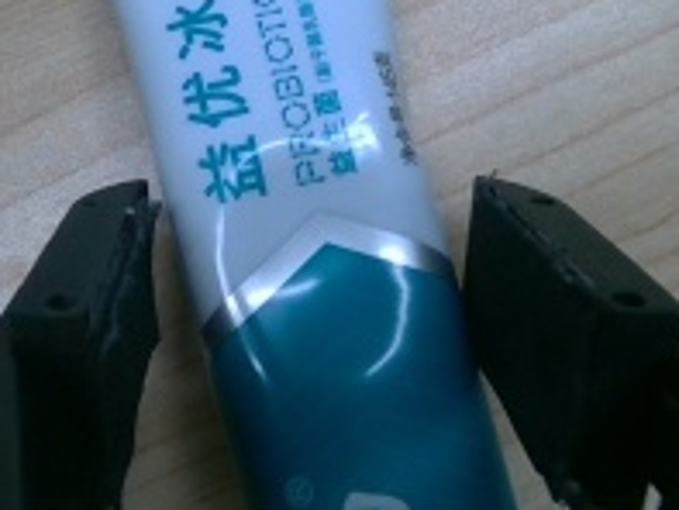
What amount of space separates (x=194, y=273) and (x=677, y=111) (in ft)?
0.256

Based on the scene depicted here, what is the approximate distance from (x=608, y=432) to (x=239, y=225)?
48 millimetres

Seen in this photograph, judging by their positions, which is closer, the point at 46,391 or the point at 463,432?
the point at 46,391

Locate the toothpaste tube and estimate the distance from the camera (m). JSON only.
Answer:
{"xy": [315, 249], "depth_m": 0.097}

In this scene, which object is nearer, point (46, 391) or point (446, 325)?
point (46, 391)

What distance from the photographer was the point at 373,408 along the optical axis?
9.5 centimetres

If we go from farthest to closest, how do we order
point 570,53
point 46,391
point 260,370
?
point 570,53, point 260,370, point 46,391

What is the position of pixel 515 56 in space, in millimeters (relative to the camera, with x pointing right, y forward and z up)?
(27, 119, 31)

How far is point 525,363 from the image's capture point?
0.274ft

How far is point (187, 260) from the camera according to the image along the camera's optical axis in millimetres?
98

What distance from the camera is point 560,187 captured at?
0.390 ft

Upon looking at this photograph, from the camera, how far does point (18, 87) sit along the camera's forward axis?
4.38 inches

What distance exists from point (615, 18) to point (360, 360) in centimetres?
6.9

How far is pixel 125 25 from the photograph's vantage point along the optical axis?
10.2cm

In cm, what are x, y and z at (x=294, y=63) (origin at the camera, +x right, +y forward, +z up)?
(-0.6, 10.0, 2.6)

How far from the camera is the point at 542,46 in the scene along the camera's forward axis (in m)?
0.119

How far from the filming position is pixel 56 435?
70 mm
